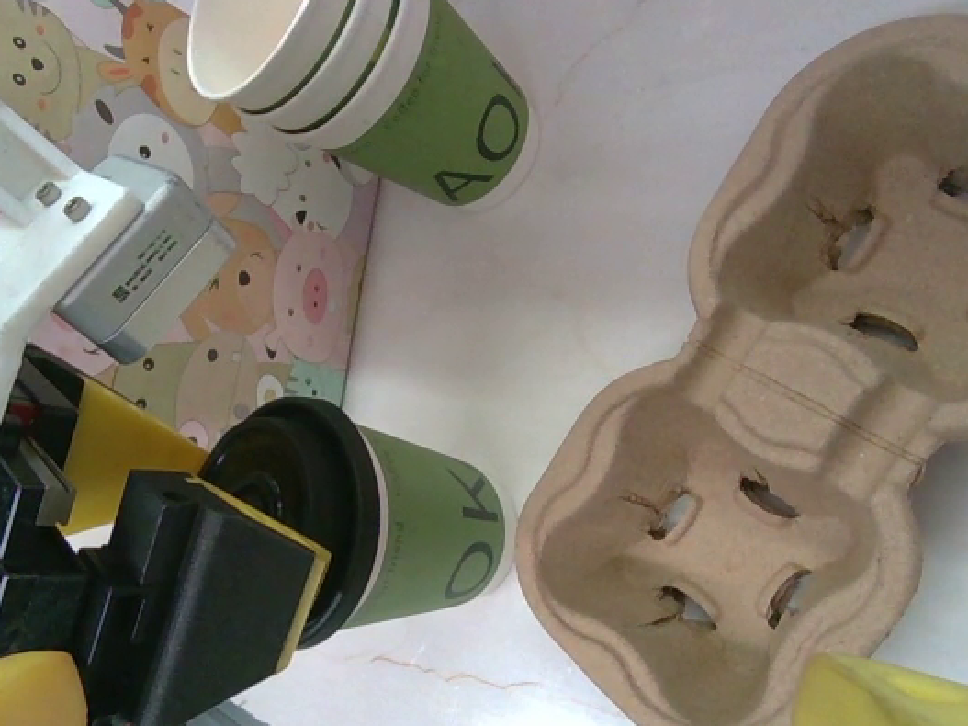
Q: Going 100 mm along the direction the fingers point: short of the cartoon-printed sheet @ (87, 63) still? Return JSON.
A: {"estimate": true}
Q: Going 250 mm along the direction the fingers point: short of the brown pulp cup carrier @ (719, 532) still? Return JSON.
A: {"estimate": false}
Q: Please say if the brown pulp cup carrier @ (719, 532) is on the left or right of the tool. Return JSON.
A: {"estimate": "right"}
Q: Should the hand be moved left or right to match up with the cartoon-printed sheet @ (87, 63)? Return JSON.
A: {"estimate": "left"}
